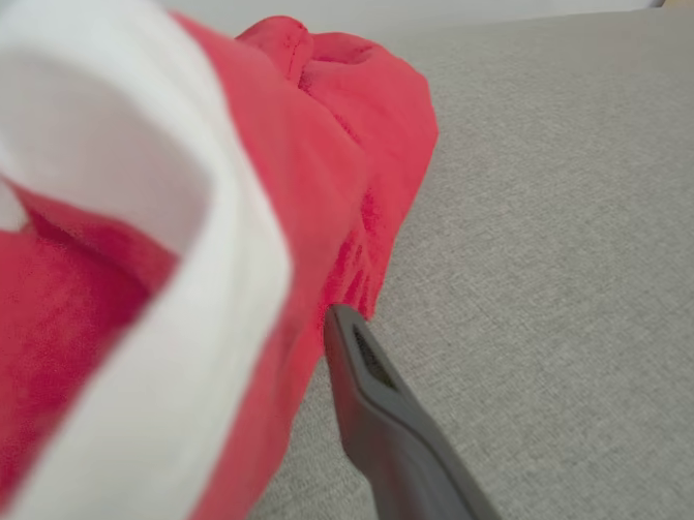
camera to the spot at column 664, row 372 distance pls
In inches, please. 7.3
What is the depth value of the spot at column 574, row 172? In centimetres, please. 26.4
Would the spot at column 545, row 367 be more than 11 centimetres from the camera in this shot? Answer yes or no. Yes.
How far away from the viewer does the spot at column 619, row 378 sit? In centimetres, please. 18.0
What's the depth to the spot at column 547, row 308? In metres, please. 0.195
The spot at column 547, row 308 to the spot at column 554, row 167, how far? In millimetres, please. 95
